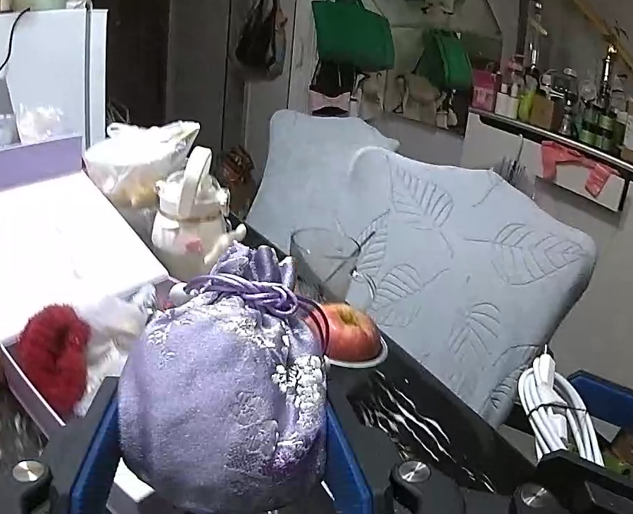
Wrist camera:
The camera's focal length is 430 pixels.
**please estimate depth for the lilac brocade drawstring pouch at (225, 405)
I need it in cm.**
Estimated at 9.5 centimetres.

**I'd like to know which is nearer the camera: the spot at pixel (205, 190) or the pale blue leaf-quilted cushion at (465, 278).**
The spot at pixel (205, 190) is nearer the lens.

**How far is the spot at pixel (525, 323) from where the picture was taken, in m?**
0.543 metres from the camera.

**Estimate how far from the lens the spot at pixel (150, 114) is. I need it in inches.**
I'd estimate 146.1 inches.

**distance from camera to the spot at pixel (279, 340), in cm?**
11.1 centimetres or so.

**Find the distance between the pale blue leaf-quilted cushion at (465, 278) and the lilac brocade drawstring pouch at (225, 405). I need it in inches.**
~22.9 inches

